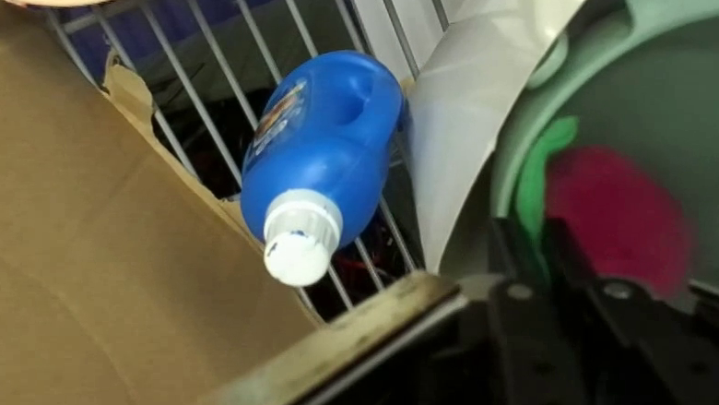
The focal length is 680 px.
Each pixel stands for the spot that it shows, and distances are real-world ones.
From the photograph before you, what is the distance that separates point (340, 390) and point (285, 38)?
0.781 ft

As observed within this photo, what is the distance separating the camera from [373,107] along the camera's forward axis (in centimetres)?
25.3

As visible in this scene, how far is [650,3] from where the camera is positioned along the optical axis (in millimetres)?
145

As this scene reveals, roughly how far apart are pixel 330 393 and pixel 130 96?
0.251m

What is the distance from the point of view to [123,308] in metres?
0.264

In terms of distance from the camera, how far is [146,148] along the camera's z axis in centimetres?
32.2

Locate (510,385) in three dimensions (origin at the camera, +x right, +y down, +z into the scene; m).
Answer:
(0.021, 0.026, 0.094)

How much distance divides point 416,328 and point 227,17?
9.21 inches

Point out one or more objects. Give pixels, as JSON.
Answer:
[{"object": "beetroot plushy", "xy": [620, 219]}]

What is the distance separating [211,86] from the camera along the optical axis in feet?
1.057

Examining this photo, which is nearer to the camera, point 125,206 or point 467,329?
point 467,329

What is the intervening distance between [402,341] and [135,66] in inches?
9.81

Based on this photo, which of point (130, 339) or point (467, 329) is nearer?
point (467, 329)

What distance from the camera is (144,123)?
32.3 cm

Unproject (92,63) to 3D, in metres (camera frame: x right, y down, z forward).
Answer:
(-0.120, -0.063, 0.318)

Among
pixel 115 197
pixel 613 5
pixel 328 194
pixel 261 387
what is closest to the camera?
pixel 261 387

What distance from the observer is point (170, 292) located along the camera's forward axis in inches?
11.39

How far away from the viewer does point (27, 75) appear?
0.276 m
